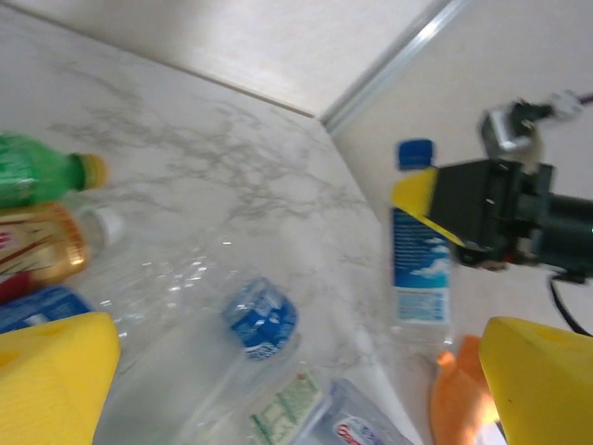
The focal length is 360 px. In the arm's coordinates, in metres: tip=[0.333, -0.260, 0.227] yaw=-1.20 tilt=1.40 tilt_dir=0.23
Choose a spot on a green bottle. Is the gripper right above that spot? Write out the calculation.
Green bottle: at (38, 173)
Spot straight below the gripper: below the image
Error right in the image ≈ -0.103 m
Error up in the image ≈ 0.153 m
Image right, in the arm's axes = (cos(yaw), sin(yaw)) = (cos(-1.20), sin(-1.20)) = (0.362, -0.932)
Image up, in the arm's axes = (-sin(yaw), cos(yaw)) = (0.932, 0.362)
Move = error right · image right + error up · image up = -0.103 · (0.362, -0.932) + 0.153 · (0.932, 0.362) = (0.105, 0.151) m
New position = tip + move = (0.333, -0.260) + (0.105, 0.151) = (0.438, -0.109) m
Length of the move = √(0.105² + 0.151²) = 0.184 m
Lined up (within 0.02 m)? 0.184 ≥ 0.02, so no
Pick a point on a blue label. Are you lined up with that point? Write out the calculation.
Blue label: at (266, 328)
Spot straight below the gripper: below the image
Error right in the image ≈ 0.100 m
Error up in the image ≈ 0.116 m
Image right, in the arm's axes = (cos(yaw), sin(yaw)) = (cos(-1.20), sin(-1.20)) = (0.362, -0.932)
Image up, in the arm's axes = (-sin(yaw), cos(yaw)) = (0.932, 0.362)
Move = error right · image right + error up · image up = 0.100 · (0.362, -0.932) + 0.116 · (0.932, 0.362) = (0.144, -0.051) m
New position = tip + move = (0.333, -0.260) + (0.144, -0.051) = (0.477, -0.311) m
Length of the move = √(0.144² + (-0.051)²) = 0.153 m
Lined up (within 0.02 m)? 0.153 ≥ 0.02, so no
